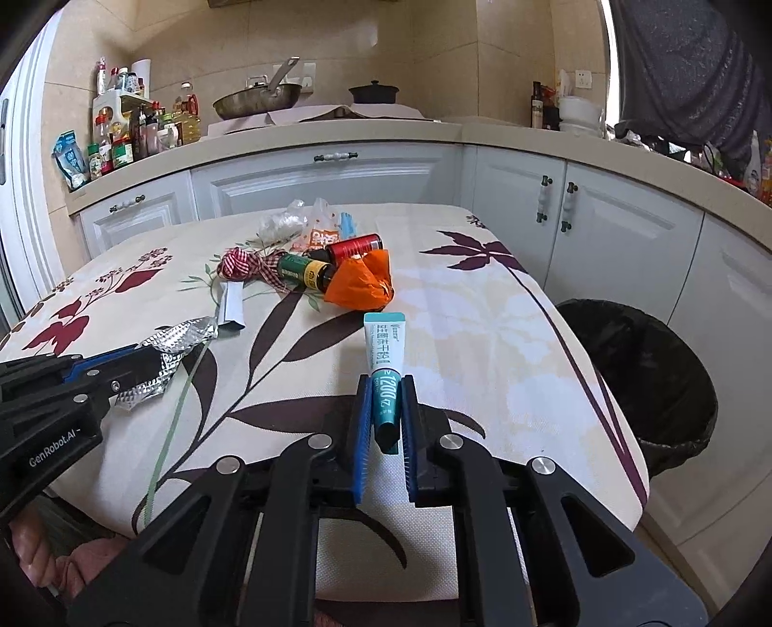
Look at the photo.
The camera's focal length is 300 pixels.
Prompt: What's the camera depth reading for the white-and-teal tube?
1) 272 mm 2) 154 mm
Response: 2

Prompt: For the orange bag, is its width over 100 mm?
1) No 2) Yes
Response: 1

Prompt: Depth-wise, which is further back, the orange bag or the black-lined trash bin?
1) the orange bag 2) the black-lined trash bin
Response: 2

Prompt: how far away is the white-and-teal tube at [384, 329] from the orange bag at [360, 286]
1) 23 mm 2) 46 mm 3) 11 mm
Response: 2

